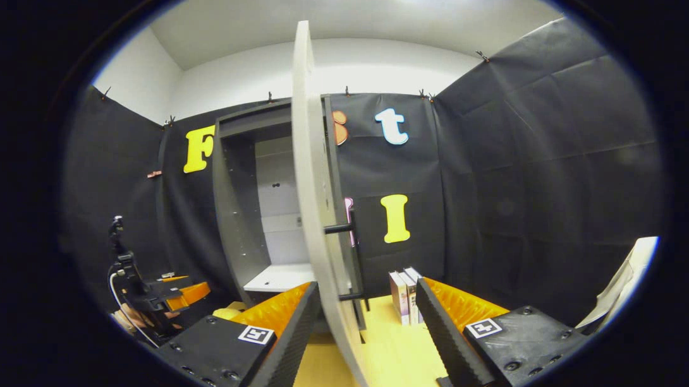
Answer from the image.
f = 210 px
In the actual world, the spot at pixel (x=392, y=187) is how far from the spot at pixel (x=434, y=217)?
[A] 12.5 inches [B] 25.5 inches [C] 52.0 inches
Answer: [A] 12.5 inches
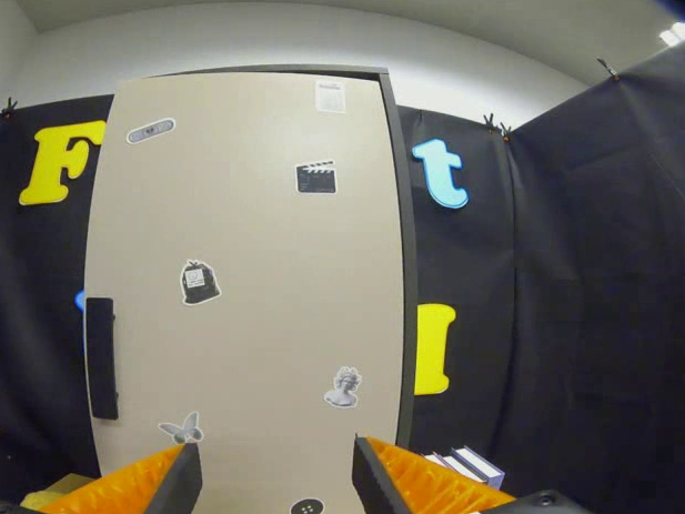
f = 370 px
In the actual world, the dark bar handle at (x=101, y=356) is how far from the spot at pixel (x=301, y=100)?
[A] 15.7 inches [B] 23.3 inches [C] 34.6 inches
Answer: [A] 15.7 inches
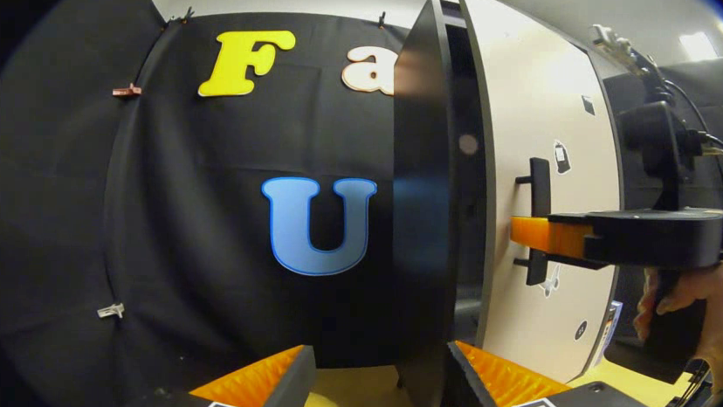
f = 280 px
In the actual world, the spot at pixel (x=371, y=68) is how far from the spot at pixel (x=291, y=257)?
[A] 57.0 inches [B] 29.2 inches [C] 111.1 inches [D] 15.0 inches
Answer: [B] 29.2 inches
